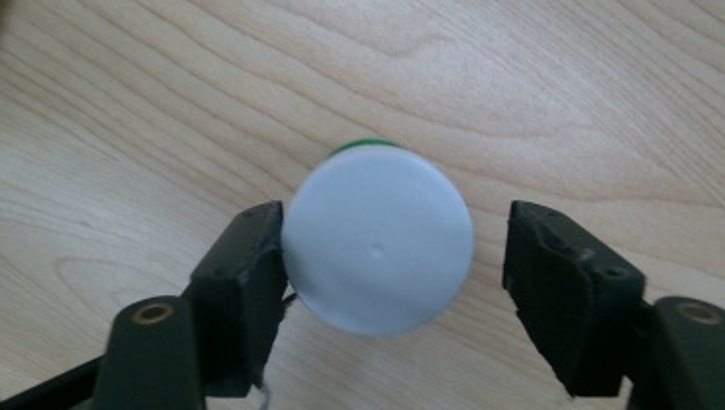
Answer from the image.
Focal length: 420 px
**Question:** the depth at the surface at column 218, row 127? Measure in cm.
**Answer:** about 13.5cm

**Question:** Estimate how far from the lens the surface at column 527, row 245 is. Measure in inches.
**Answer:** about 3.5in

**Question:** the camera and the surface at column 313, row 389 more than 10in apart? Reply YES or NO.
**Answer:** NO

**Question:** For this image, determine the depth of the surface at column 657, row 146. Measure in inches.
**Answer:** about 5.4in

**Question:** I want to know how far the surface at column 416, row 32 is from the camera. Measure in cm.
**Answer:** about 12.9cm

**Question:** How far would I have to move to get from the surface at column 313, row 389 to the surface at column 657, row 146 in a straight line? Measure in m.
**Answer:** about 0.145m

